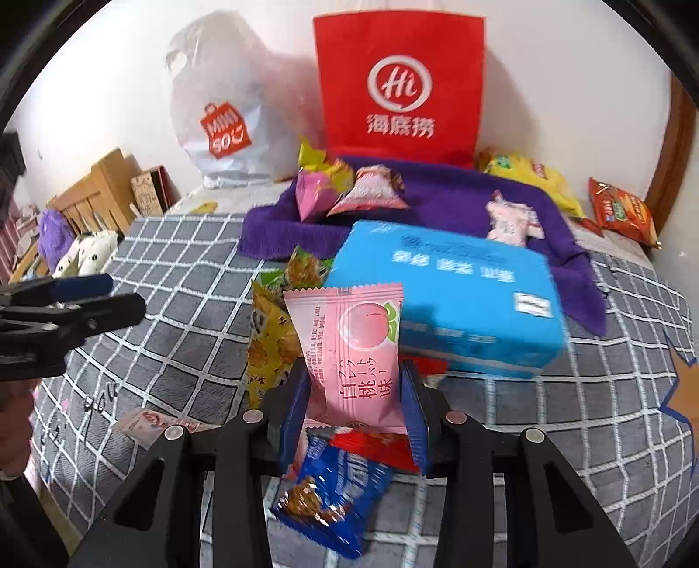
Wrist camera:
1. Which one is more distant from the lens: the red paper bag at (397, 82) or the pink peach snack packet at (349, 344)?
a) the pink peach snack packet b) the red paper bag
b)
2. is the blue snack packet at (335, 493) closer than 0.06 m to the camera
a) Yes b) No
b)
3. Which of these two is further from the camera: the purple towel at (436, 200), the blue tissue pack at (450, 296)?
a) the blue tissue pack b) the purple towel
b)
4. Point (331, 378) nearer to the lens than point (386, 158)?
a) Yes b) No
a)
